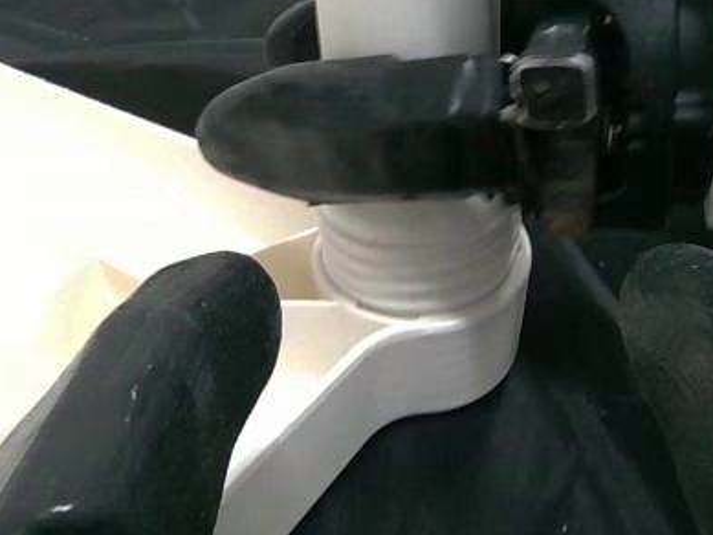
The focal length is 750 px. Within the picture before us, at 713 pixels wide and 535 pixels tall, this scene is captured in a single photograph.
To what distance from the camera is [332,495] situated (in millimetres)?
178

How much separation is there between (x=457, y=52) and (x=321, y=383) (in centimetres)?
7.2

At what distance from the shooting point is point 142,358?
0.227ft

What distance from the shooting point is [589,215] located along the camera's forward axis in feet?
0.41

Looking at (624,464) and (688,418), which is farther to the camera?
(624,464)

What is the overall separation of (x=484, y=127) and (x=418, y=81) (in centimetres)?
1.3

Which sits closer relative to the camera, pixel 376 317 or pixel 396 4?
pixel 396 4

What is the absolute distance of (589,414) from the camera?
0.608ft

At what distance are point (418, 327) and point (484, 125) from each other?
0.07 m

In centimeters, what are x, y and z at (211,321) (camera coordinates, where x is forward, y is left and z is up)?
(8.1, 1.5, -0.6)

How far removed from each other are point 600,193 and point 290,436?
0.248ft

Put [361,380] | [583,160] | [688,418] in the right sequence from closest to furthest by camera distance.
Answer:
[688,418] → [583,160] → [361,380]

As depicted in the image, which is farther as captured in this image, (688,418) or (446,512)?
(446,512)

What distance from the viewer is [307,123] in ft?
0.41

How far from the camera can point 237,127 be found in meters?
0.13

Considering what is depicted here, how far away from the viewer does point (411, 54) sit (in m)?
0.13

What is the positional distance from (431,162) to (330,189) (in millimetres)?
19

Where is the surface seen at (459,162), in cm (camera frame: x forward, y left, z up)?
(11.9, -1.6, 1.7)

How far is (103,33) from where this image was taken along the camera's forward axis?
0.39m

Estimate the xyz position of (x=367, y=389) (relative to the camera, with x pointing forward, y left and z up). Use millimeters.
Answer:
(173, -3, -28)

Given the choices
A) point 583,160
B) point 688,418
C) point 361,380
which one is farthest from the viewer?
point 361,380

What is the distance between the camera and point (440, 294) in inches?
6.60

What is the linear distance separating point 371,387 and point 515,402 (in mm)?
42
